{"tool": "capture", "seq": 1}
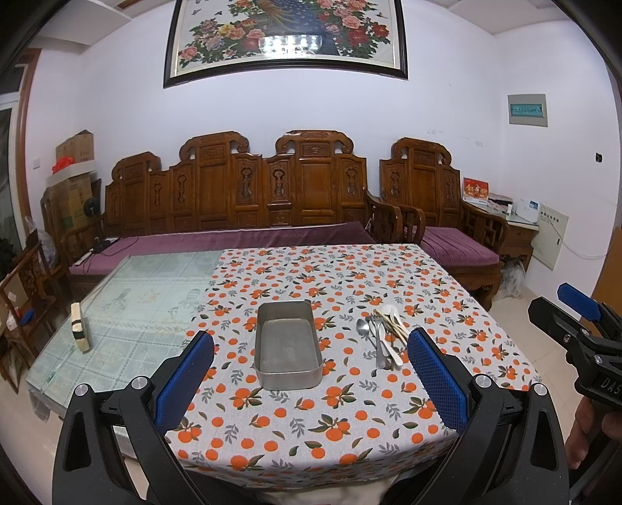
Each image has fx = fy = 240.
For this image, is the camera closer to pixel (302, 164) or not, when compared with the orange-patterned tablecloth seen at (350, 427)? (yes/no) No
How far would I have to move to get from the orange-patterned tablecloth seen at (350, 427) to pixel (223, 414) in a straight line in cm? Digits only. 21.7
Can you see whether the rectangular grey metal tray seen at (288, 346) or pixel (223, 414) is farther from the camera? rectangular grey metal tray seen at (288, 346)
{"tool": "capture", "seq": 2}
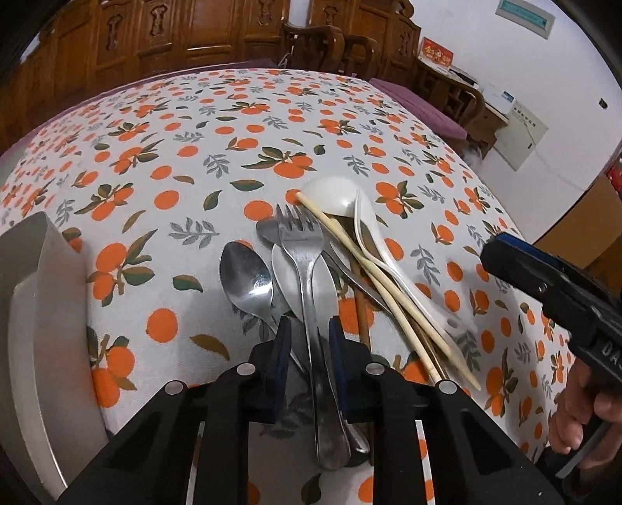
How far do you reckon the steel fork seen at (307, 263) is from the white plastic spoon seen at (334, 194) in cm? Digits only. 6.3
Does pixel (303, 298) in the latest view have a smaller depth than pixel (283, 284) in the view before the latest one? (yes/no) Yes
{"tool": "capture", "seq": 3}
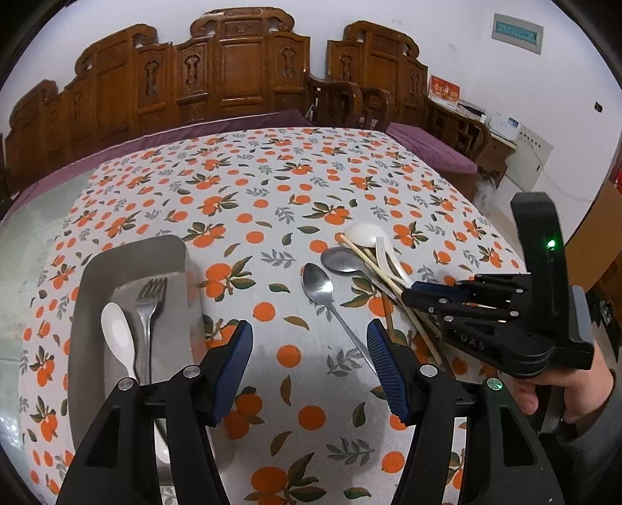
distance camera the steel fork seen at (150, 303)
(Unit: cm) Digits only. 19.0
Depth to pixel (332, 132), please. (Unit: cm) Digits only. 57.9
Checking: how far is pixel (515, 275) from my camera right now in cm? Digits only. 16.5
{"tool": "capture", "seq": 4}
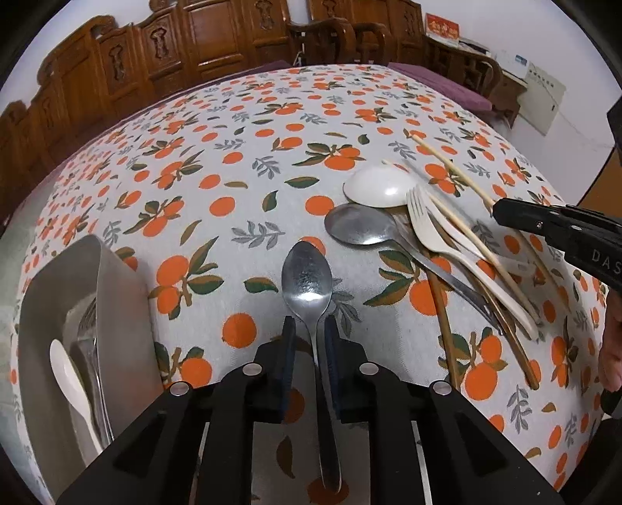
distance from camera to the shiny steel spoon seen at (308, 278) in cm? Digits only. 13.7
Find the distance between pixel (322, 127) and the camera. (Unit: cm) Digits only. 24.1
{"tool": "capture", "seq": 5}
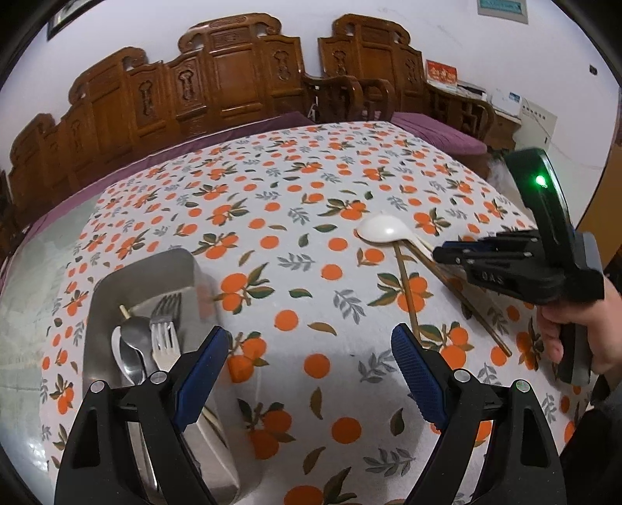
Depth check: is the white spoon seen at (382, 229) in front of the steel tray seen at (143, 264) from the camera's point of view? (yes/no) No
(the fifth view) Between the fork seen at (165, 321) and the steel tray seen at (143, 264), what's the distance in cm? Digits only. 5.9
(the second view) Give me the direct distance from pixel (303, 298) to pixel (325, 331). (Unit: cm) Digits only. 2.2
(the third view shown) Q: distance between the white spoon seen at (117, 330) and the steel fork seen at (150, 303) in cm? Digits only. 4.5
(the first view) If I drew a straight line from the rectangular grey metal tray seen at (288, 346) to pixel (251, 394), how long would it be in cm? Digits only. 14.0
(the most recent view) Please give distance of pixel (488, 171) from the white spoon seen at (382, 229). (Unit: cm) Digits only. 121.2
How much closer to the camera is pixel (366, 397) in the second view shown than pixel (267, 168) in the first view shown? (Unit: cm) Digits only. 142.3
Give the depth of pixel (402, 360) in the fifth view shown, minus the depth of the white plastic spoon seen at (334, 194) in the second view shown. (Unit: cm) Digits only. -6.9
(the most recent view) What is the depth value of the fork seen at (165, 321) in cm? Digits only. 18.5
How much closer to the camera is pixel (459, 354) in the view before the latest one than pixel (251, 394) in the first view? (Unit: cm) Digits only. 26.4
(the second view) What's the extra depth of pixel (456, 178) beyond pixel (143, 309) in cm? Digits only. 17.0
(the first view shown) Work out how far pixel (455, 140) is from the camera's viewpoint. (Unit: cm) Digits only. 146.6
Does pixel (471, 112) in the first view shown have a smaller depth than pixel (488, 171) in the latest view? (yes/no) No
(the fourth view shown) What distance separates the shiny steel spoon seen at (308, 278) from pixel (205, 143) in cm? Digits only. 21.8
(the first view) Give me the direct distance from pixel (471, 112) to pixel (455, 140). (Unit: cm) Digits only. 35.8
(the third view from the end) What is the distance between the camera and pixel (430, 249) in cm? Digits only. 30.4
